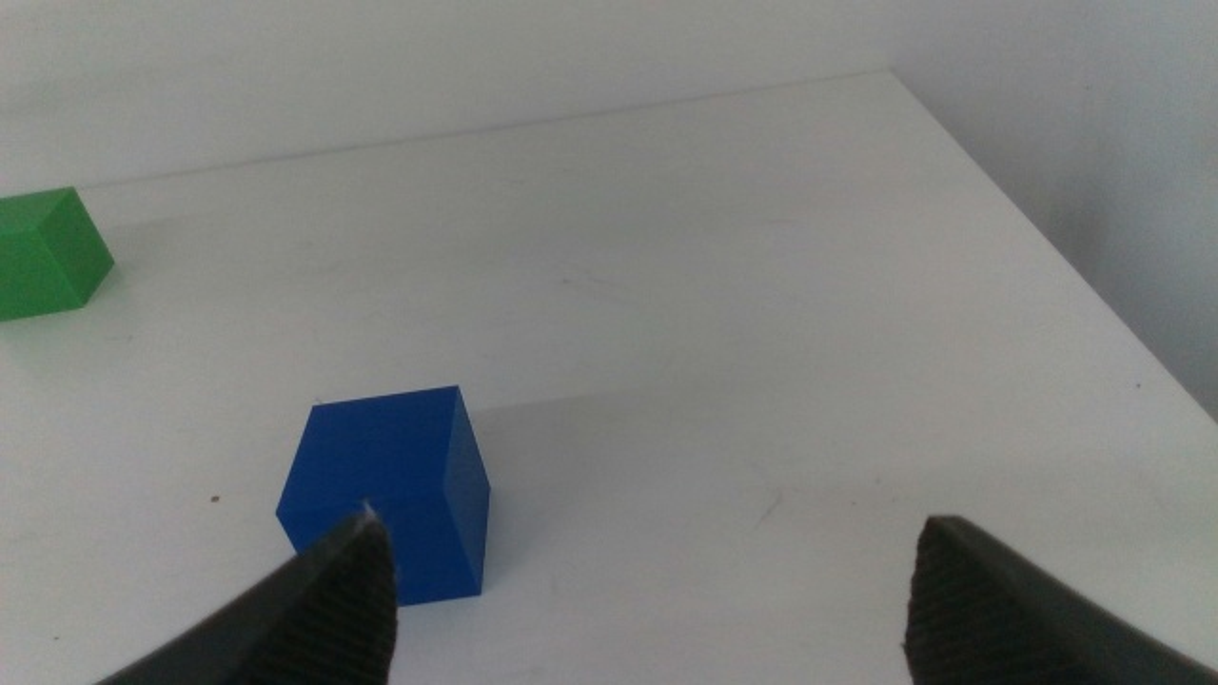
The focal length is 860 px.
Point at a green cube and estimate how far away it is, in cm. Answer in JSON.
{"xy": [48, 252], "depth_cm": 46.4}
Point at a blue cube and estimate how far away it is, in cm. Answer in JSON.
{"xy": [391, 493], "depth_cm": 24.8}
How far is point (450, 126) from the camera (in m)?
0.624
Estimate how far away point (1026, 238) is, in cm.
40.4
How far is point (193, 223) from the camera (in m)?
0.562
